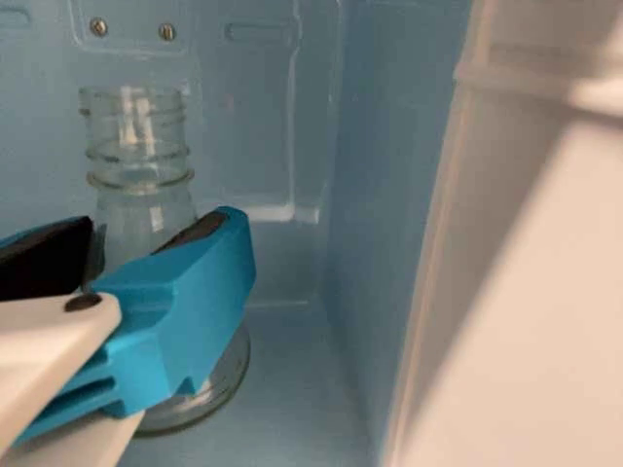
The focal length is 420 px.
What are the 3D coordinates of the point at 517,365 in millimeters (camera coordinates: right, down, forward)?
(46, 29, 95)

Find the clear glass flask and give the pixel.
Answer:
(137, 146)

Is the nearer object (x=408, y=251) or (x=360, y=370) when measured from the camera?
(x=408, y=251)

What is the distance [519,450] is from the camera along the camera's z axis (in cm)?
9.7

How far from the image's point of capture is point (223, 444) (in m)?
0.160

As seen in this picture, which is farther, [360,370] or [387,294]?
[360,370]

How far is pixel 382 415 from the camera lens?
0.156 m

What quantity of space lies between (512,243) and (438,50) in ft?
0.187

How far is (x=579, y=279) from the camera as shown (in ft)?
0.262

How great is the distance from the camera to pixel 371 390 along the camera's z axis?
0.539 feet

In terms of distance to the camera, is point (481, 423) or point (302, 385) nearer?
point (481, 423)

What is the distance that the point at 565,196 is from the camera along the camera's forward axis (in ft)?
0.269

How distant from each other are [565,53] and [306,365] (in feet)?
0.498

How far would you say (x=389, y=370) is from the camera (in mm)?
149

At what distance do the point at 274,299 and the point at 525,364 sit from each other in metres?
0.149

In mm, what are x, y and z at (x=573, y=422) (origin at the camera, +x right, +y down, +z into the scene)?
(52, 37, 83)

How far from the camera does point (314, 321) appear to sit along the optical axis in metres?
0.209

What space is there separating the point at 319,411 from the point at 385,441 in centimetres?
3.1
